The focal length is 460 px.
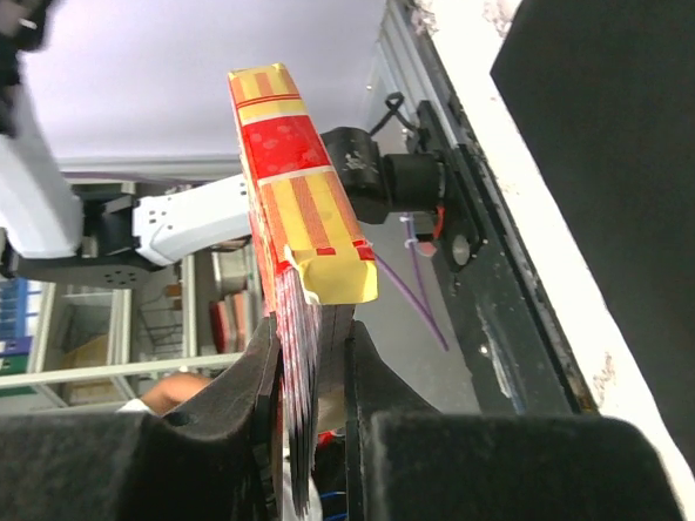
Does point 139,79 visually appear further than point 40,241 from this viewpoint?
Yes

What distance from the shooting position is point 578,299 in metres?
0.32

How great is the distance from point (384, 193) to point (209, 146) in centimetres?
44.5

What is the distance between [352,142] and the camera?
1.457 feet

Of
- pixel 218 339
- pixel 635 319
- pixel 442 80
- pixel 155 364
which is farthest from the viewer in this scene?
pixel 218 339

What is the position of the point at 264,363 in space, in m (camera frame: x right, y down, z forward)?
(-0.019, 0.023, 0.104)

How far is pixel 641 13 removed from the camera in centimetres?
26.0

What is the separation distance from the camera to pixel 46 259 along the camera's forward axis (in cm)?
44.3

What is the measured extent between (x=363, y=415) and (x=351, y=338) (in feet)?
0.15

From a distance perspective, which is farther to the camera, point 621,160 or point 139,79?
point 139,79

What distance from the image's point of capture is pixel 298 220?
0.10 m

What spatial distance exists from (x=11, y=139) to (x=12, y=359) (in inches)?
81.37

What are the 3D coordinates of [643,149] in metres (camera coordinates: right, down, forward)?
(0.170, -0.064, 0.264)

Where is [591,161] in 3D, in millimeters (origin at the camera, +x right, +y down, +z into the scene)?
(159, -65, 302)

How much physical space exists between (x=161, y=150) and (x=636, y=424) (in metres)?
0.74

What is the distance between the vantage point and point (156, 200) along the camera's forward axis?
478 millimetres

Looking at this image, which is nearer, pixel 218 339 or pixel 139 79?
pixel 139 79

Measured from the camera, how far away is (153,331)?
2.22 meters

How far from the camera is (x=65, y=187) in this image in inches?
16.26

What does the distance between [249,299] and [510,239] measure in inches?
74.51

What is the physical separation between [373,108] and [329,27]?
5.23 inches

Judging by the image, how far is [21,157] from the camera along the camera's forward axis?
332mm

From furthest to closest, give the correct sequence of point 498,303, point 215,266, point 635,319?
point 215,266
point 498,303
point 635,319
